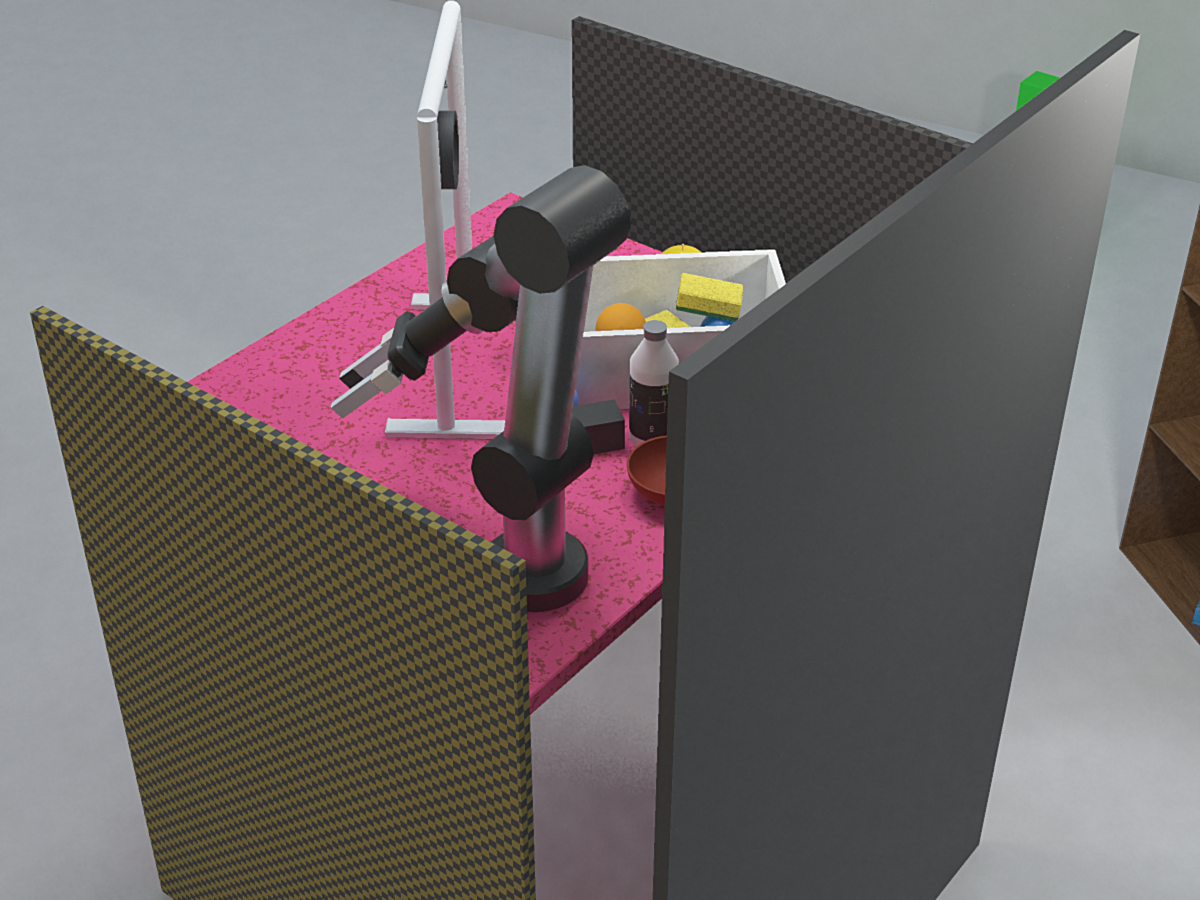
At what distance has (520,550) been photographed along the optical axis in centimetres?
203.7

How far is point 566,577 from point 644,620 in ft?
4.361

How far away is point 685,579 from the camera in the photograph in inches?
64.72

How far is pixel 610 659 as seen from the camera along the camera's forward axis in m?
3.283

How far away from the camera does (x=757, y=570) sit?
176.9cm

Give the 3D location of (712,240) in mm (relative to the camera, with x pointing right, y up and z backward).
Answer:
(184, 343, -2882)

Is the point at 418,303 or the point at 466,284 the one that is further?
the point at 418,303

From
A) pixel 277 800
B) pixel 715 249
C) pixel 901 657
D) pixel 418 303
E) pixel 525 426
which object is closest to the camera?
pixel 525 426

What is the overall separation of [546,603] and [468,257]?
1.344 feet

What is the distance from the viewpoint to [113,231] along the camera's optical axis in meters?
4.541

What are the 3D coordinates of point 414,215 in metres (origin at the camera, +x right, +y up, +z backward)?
(-0.486, 0.614, -4.611)

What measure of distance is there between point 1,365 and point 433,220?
88.61 inches

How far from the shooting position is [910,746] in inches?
94.99

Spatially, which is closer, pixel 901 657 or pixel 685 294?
pixel 901 657

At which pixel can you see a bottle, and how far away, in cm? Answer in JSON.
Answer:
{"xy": [650, 384], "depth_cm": 224.7}

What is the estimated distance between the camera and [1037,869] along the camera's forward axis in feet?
9.485

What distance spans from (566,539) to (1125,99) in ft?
2.799

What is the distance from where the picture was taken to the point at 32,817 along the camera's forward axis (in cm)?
297.5
